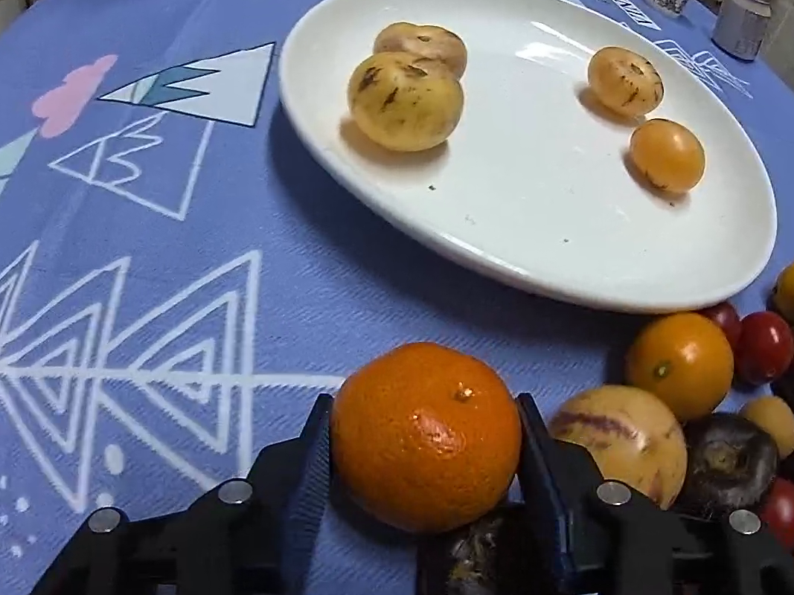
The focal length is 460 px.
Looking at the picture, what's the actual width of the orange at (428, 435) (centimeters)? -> 4.4 cm
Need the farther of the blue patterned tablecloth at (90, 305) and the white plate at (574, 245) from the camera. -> the white plate
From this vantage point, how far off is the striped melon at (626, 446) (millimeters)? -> 103 mm
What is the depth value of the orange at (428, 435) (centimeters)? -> 9.0 cm
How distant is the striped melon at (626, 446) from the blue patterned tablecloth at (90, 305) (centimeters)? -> 17.7 cm
